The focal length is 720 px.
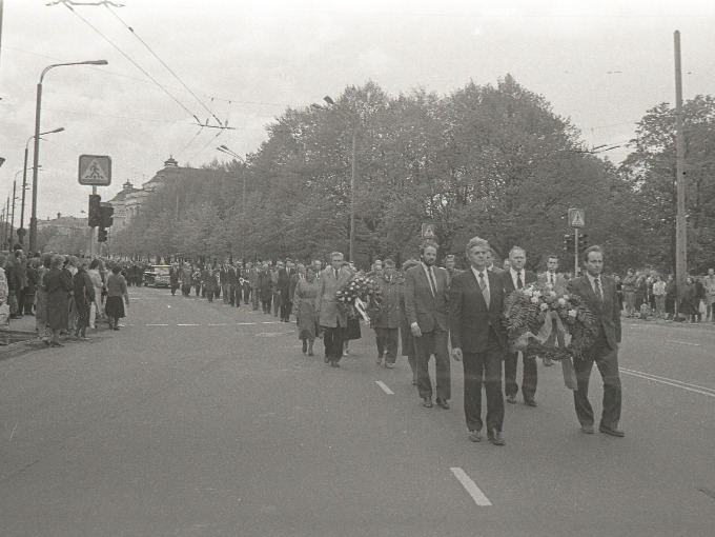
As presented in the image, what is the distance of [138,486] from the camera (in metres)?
5.04

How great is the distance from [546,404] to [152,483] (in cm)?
495

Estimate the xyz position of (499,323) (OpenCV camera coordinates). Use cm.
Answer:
(130, 50, 662)

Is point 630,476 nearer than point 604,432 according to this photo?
Yes

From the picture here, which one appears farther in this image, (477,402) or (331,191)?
(331,191)

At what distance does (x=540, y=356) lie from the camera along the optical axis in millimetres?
6917

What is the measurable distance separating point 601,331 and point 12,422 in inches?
233

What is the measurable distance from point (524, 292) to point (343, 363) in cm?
594

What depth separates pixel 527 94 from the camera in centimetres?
3865

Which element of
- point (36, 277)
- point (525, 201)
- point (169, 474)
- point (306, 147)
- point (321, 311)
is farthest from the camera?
point (306, 147)

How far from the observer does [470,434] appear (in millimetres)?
6607

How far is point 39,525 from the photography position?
429cm

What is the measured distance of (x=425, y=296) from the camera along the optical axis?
27.6 feet

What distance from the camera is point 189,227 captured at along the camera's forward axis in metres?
66.1

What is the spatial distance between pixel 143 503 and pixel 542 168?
32657mm

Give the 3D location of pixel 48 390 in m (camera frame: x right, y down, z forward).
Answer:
(-3.93, 1.55, 9.08)

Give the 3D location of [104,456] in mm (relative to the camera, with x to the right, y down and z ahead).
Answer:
(-2080, 1543, 5875)

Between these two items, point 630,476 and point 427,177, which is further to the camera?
point 427,177

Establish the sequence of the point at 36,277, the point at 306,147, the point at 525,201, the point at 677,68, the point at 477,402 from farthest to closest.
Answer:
the point at 306,147
the point at 525,201
the point at 677,68
the point at 36,277
the point at 477,402

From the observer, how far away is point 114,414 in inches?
299

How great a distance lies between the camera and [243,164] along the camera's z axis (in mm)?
54519

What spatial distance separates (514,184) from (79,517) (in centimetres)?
3300

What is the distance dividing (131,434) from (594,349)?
176 inches
